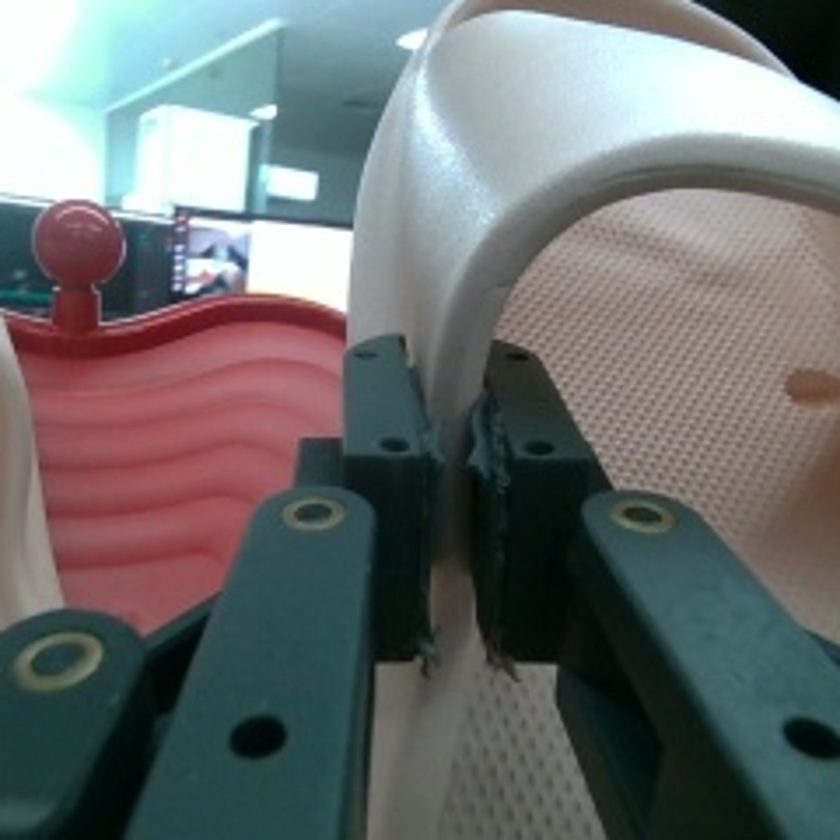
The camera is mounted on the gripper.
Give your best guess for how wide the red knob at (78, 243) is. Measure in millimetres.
My estimate is 27 mm.
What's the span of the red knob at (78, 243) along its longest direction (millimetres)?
About 48 mm, I think.
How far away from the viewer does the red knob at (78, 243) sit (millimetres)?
I'd say 272 mm.
